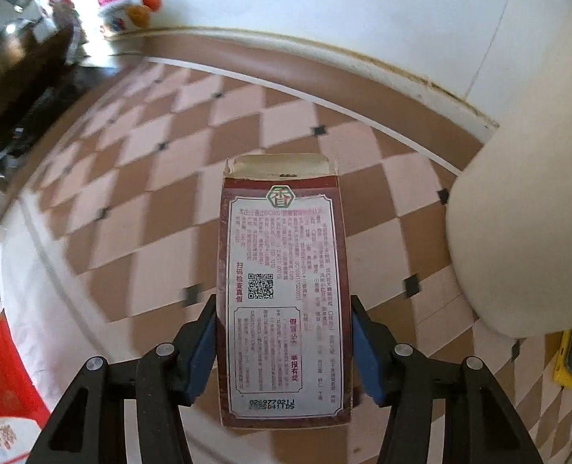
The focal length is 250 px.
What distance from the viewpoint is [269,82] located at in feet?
0.79

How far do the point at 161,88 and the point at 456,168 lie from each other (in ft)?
1.12

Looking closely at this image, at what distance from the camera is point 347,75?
0.676 feet

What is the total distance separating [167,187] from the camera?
192 mm

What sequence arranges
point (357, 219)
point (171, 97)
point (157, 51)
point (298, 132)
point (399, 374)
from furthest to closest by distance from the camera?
point (157, 51) > point (171, 97) > point (298, 132) > point (357, 219) > point (399, 374)

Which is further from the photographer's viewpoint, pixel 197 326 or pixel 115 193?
pixel 115 193

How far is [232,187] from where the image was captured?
0.13 m

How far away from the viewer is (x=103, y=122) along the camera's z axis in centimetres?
24.0

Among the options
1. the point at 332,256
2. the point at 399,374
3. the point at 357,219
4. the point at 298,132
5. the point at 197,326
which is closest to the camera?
the point at 399,374

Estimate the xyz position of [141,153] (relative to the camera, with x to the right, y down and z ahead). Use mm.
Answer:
(-140, -76, 210)

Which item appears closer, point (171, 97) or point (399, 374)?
point (399, 374)

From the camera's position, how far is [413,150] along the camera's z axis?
20.1cm

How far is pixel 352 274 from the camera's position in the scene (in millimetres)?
159

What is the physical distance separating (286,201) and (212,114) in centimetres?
16.3

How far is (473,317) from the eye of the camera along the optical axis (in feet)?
0.46

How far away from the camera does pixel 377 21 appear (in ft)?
0.49

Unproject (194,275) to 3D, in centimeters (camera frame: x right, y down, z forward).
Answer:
(-6.1, 2.9, 16.2)

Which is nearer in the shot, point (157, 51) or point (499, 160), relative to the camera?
point (499, 160)

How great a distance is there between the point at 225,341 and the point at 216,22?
34.3cm

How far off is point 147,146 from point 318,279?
210 millimetres

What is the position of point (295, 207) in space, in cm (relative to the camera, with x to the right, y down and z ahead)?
(0.5, -1.2, 12.1)

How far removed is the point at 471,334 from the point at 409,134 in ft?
0.57

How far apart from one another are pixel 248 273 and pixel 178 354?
47 mm
